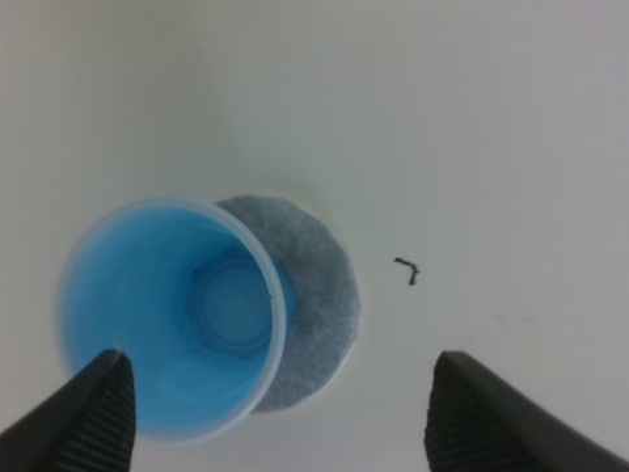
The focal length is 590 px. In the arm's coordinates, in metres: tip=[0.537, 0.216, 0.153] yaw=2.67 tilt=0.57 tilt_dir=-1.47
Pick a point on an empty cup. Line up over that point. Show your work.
Empty cup: pixel (173, 315)
Where the gripper would land: (373, 348)
Gap right in the picture ≈ -0.079 m
Gap up in the picture ≈ 0.012 m
Picture right, in the arm's axes = (cos(yaw), sin(yaw)) = (cos(2.67), sin(2.67)) = (-0.891, 0.454)
Picture up, in the arm's axes = (-sin(yaw), cos(yaw)) = (-0.454, -0.891)
Move = gap right · picture right + gap up · picture up = -0.079 · (-0.891, 0.454) + 0.012 · (-0.454, -0.891) = (0.065, -0.047) m
Goal = tip + move = (0.537, 0.216) + (0.065, -0.047) = (0.602, 0.169) m
Length of the move = √(0.065² + (-0.047)²) = 0.080 m
Lined up already (within 0.02 m)? 0.080 ≥ 0.02, so no
